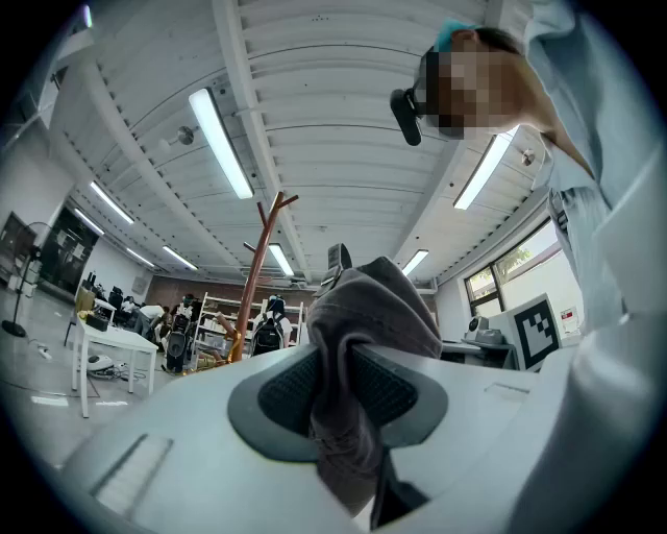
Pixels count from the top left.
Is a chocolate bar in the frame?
no
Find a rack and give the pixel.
(254, 276)
